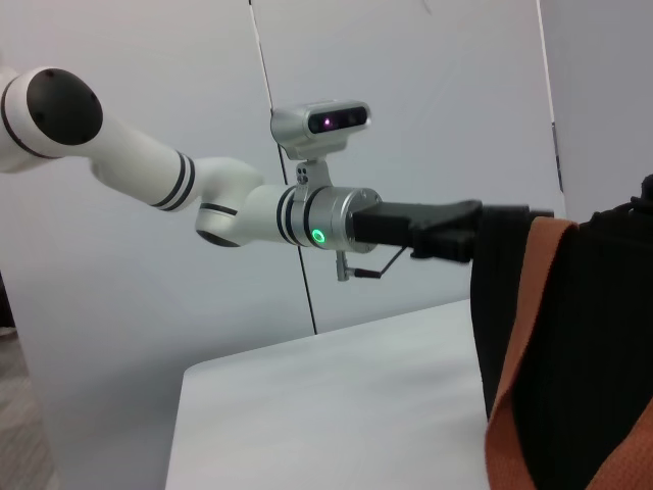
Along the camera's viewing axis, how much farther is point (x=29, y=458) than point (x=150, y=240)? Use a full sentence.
Compared with point (x=150, y=240), point (x=29, y=458) is farther from the lens by 1357 mm.
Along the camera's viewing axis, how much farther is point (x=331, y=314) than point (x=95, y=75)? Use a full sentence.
Compared with point (x=95, y=75), point (x=331, y=314) is farther from the lens by 126 mm.
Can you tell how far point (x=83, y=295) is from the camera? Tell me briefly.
The camera is separated from point (x=83, y=295) by 843 mm.
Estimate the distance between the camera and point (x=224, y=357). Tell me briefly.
Point (x=224, y=357) has a depth from the camera of 877 mm.
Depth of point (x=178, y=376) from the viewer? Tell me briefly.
The camera's distance to point (x=178, y=376) comes out to 887 mm.
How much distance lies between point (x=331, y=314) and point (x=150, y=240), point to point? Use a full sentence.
The segment joining point (x=331, y=314) and point (x=150, y=240) has a length of 275 mm.
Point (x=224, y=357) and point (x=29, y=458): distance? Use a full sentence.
The direct distance between point (x=224, y=357) and point (x=29, y=458) works out to 1716 mm.
